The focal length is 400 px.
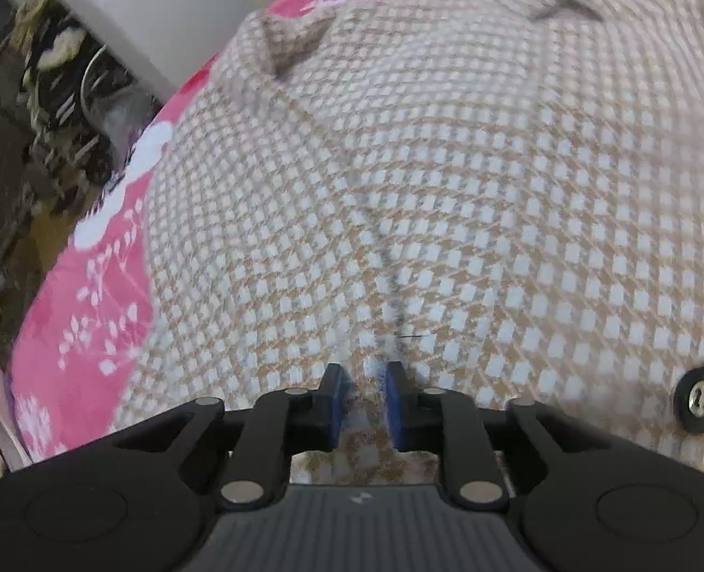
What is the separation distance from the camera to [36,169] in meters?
1.45

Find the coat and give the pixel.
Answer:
(463, 187)

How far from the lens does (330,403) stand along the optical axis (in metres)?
0.10

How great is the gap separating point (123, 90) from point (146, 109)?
0.14 metres

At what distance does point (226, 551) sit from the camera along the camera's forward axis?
45 mm

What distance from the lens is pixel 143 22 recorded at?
3.333ft

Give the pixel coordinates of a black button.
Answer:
[701, 402]

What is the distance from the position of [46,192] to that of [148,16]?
109.0cm

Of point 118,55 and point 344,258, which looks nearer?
point 344,258

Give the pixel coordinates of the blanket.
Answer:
(83,312)

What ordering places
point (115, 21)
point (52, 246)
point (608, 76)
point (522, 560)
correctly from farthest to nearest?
point (52, 246), point (115, 21), point (608, 76), point (522, 560)

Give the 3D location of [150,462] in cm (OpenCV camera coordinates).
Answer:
(-3.6, 3.2, 6.1)

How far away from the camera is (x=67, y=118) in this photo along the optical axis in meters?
1.33

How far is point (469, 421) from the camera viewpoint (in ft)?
0.27

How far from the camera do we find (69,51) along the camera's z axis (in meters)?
1.11

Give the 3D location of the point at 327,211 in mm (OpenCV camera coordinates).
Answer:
(-13, -40, 212)

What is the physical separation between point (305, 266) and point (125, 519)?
0.538 feet

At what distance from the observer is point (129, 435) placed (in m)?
0.07

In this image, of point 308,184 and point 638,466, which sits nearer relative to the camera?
point 638,466
